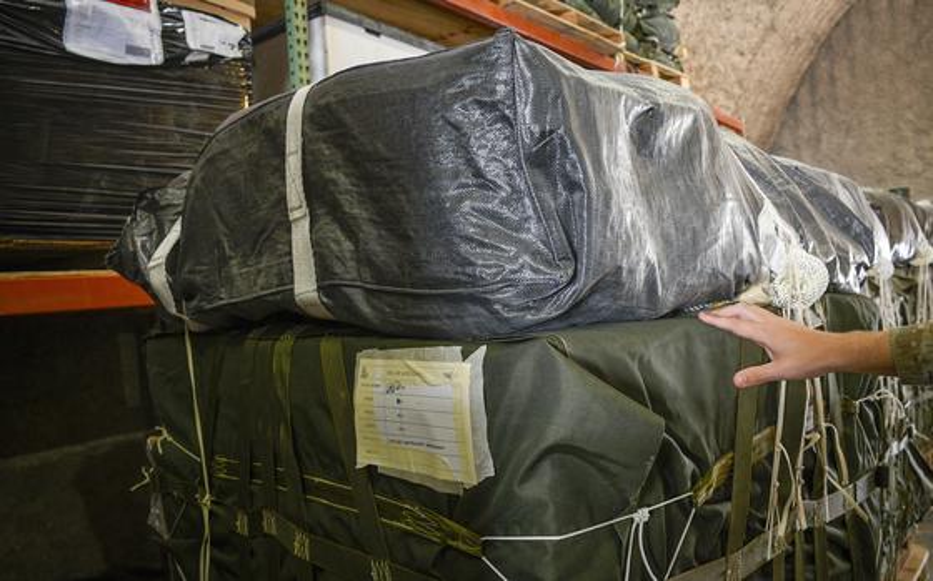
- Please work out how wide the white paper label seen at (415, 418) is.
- 0.169 m.
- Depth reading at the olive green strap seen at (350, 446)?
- 1.046 m.
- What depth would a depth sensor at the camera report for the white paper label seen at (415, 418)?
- 0.952 m.
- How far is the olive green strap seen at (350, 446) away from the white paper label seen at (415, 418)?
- 0.141 m.
